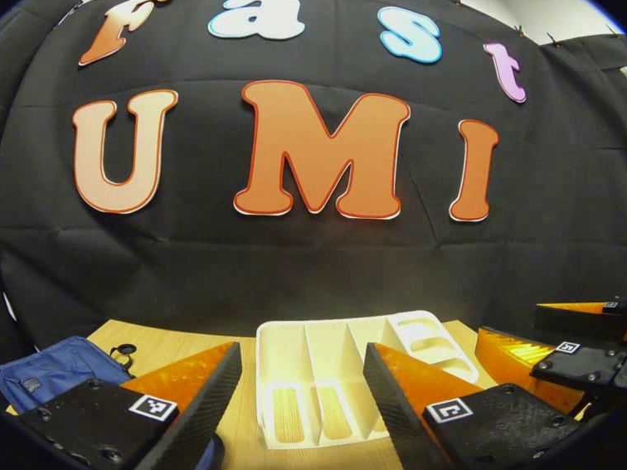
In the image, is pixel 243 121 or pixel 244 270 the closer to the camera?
pixel 243 121

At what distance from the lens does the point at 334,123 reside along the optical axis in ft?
1.645

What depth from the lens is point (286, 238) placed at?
0.579 m

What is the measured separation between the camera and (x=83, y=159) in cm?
43.9

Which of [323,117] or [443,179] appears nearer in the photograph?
[323,117]

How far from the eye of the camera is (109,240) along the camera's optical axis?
528 millimetres

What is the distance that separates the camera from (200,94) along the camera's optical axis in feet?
1.461

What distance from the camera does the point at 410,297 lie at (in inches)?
26.80

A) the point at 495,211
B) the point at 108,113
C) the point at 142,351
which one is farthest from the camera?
the point at 495,211

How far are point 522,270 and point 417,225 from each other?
0.530 meters

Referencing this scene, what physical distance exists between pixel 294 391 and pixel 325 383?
7.7 centimetres

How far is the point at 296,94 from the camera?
0.470m

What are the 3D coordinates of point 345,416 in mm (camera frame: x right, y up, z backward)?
(70, -422, -420)

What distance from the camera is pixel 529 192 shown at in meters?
0.638

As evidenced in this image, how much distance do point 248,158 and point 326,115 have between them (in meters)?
0.190

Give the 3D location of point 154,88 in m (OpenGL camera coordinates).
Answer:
(-0.349, 0.366, -0.423)

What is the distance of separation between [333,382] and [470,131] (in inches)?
30.25
